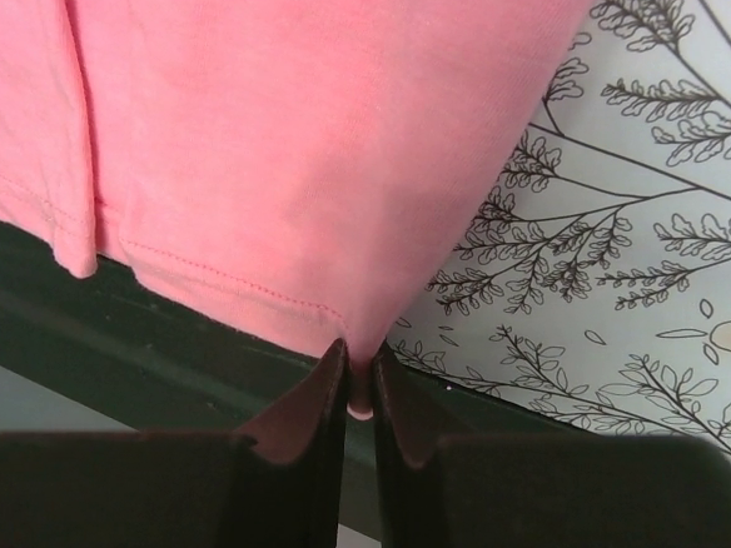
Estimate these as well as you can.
Between pixel (612, 362) and pixel (30, 393), which is nearer the lens? Return JSON. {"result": "pixel (612, 362)"}
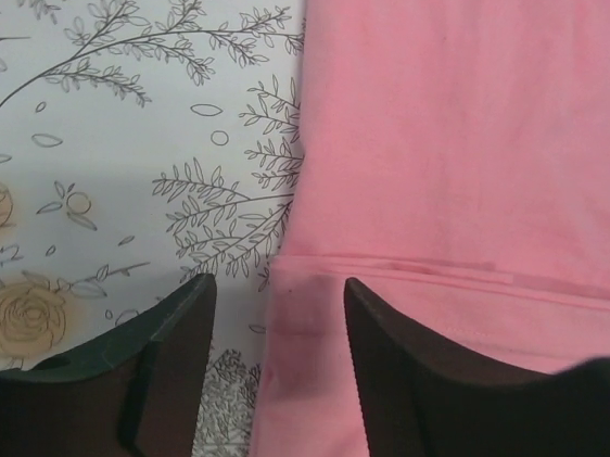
Between pixel (187, 32) and pixel (427, 50), which is nearer the lens? Return JSON. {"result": "pixel (187, 32)"}
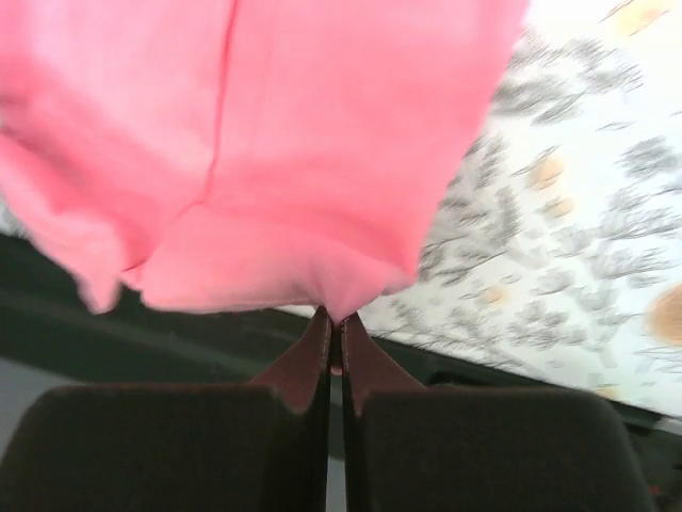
Between pixel (364, 371) and pixel (197, 57), which is nearer the lens? Return JSON. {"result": "pixel (364, 371)"}
